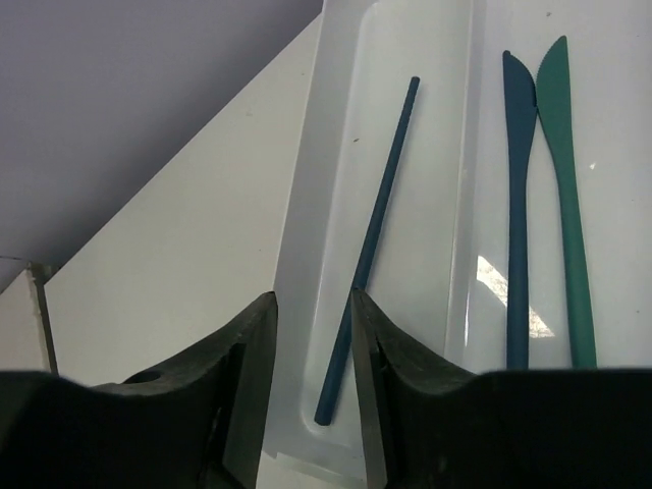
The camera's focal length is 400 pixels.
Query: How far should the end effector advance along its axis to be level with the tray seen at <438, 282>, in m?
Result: 0.027
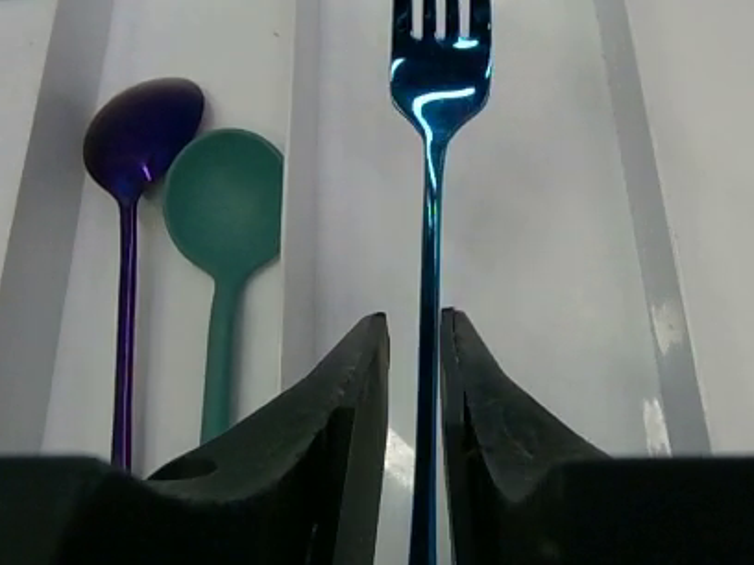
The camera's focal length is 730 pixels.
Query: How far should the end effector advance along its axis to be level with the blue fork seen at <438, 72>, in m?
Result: 0.049
